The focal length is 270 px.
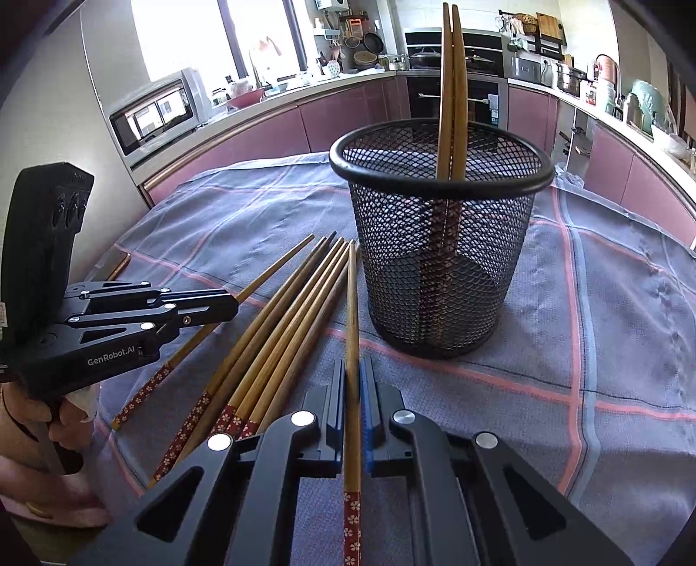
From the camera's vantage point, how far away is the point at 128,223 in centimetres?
41.1

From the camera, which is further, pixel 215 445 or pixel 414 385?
pixel 414 385

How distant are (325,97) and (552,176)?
134.3 cm

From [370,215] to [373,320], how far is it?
74mm

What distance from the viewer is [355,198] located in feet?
0.309

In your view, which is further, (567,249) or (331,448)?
(567,249)

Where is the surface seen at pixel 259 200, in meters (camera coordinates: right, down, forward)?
(-0.106, -0.118, 0.286)

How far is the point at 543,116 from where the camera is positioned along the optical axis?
49.68 inches

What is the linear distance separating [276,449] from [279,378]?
74mm

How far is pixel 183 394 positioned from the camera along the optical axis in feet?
0.461

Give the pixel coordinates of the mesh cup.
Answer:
(440, 261)

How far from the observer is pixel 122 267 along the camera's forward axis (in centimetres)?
26.9

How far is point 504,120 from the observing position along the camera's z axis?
148.2 centimetres

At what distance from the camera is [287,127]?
874mm

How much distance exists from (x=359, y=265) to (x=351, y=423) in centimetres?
11.2

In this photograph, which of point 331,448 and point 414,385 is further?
point 414,385

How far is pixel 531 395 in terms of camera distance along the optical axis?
10.4 cm

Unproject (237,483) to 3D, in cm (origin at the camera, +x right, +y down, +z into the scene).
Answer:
(-3.3, 5.4, 6.1)
